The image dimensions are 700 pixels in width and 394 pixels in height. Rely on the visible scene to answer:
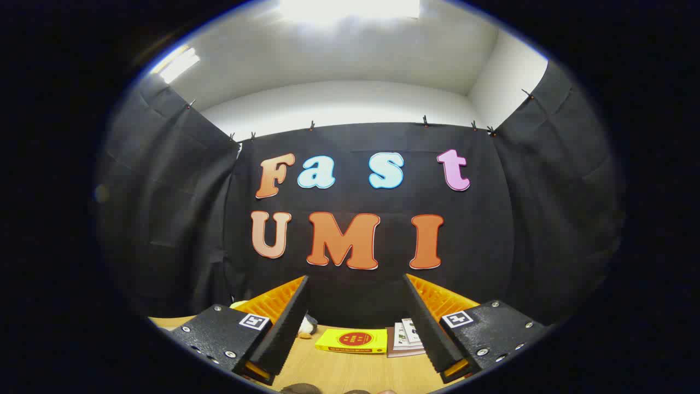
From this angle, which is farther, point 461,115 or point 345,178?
point 461,115

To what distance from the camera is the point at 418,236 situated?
84.9 cm

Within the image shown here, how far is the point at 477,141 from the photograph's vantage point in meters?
0.944

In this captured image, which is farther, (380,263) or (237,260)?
(237,260)

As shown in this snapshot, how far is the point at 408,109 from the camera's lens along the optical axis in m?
1.711

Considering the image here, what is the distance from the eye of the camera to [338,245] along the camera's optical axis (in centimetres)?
91.2

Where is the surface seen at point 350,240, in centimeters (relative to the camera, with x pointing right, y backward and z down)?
(-2.5, -90.9, 21.6)

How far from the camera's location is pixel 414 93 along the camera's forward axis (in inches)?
71.38

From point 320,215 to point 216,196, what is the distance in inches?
35.82

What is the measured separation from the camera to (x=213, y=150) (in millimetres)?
1088

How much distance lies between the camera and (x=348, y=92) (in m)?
1.886

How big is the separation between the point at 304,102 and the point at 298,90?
1.495 ft

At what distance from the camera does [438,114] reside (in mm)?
1662

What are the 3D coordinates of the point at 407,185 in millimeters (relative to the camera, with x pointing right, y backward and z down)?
(286, -952, -118)

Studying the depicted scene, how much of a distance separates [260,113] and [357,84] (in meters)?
1.415

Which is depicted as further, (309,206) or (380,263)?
(309,206)

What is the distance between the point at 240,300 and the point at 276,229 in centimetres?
75.9

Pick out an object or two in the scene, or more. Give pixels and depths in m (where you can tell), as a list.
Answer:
- white ceiling [339, 71]: 1.830 m
- pale wooden tabletop [350, 369]
